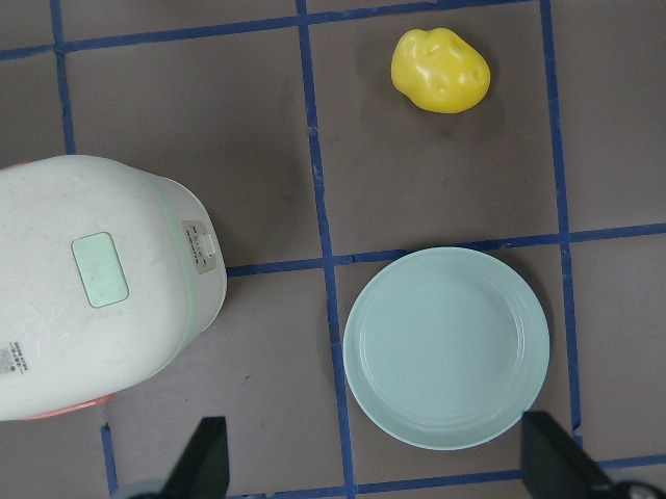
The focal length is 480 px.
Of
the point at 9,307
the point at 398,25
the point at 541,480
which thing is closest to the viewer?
the point at 541,480

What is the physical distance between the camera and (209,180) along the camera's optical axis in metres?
0.487

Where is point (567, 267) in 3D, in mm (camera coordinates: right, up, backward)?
(232, -22, -488)

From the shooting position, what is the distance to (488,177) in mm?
484

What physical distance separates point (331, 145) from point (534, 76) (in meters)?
0.213

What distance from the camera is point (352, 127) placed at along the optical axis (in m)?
0.482

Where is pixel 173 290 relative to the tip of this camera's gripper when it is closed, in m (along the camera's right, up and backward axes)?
(-0.122, 0.030, -0.163)

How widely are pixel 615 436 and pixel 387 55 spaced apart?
17.95 inches

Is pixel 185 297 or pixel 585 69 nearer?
pixel 185 297

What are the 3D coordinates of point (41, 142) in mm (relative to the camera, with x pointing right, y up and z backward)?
(-303, 105, -486)

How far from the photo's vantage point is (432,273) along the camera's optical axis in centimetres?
47.8

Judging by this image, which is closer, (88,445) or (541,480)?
(541,480)

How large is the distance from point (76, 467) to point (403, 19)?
1.878 feet

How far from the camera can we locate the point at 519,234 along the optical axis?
48.7cm

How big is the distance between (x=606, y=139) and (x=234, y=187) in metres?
0.376

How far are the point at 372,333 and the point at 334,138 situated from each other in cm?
19.9

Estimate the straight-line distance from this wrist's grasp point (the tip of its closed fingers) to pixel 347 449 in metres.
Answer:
0.375

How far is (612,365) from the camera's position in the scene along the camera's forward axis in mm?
493

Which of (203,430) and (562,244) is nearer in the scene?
(203,430)

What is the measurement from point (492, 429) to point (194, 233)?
348 millimetres

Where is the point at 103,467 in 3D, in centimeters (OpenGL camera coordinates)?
(-24.9, -23.4, -50.5)

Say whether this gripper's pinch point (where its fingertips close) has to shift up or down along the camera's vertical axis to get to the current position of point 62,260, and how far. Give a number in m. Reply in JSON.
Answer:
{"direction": "up", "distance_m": 0.051}

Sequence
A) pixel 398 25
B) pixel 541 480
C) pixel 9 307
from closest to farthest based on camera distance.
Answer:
pixel 541 480 → pixel 9 307 → pixel 398 25

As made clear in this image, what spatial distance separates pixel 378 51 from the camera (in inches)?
18.77

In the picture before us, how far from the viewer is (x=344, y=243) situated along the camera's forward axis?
49.0 cm

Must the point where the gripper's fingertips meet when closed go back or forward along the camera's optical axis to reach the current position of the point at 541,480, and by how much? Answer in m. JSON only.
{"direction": "back", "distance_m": 0.025}

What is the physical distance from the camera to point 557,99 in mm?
478
